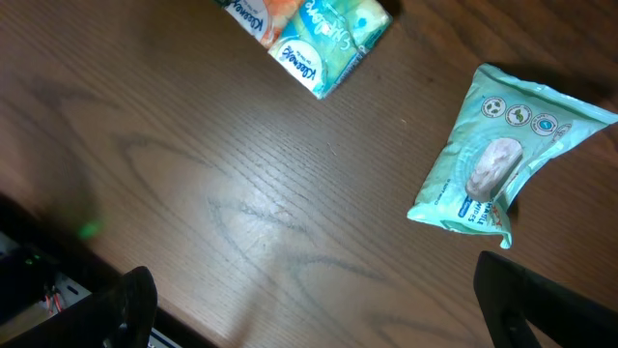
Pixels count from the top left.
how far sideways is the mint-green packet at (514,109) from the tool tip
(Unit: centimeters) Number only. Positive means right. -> 13.3
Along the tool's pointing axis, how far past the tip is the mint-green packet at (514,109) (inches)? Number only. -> 5.1
